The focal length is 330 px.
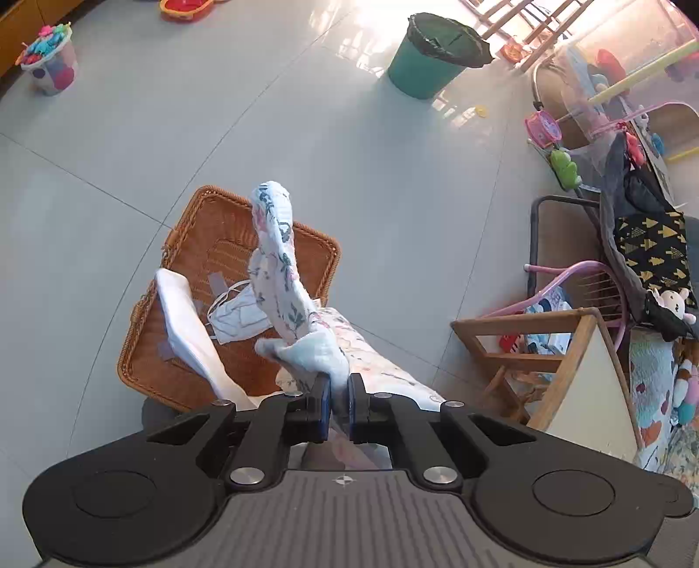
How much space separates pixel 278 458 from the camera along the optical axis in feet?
0.223

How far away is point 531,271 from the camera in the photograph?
1.014 metres

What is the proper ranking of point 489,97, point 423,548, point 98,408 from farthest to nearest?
1. point 489,97
2. point 98,408
3. point 423,548

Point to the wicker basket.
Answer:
(210, 223)

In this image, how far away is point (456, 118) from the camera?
103.5cm

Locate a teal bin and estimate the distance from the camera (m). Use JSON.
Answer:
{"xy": [433, 57], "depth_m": 0.755}

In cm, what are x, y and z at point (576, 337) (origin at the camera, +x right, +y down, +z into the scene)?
(39.4, 6.5, 45.9)

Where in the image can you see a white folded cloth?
(184, 323)

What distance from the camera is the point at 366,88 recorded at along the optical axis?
0.915 meters

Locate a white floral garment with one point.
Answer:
[284, 280]

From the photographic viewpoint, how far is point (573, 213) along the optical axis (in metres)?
1.207

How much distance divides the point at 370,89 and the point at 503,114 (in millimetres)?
674

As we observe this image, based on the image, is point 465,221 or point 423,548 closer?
point 423,548

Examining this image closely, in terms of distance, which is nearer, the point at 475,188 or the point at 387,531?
the point at 387,531

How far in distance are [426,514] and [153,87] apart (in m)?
1.107

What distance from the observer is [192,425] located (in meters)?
0.079

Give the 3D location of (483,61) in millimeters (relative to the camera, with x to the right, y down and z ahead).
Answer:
(440, -780, 778)

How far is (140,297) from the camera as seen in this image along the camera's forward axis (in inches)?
25.25

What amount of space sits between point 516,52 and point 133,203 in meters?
1.957

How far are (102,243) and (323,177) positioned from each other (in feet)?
1.975

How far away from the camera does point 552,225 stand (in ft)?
3.699
